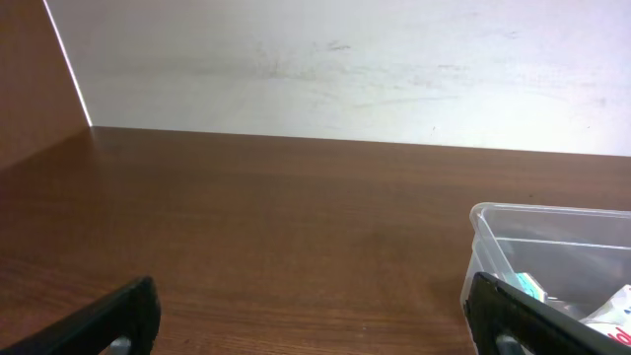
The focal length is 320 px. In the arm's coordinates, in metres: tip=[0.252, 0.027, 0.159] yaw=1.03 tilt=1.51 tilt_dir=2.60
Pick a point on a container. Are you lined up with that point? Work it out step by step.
Container: pixel (564, 245)
Where the gripper would land if lowered straight down: below the image
Gap right in the image ~ 0.213 m
Gap up in the image ~ 0.142 m
Image right, in the arm's axes = (cos(yaw), sin(yaw)) = (cos(1.03), sin(1.03)) = (0.515, 0.857)
Image up, in the arm's axes = (-sin(yaw), cos(yaw)) = (-0.857, 0.515)
Move = gap right * image right + gap up * image up = 0.213 * (0.515, 0.857) + 0.142 * (-0.857, 0.515) = (-0.012, 0.256) m
Goal = tip + move = (0.252, 0.027) + (-0.012, 0.256) = (0.240, 0.283) m
Length of the move = sqrt((-0.012)**2 + 0.256**2) = 0.256 m
Lined up (within 0.02 m)? 0.256 >= 0.02, so no
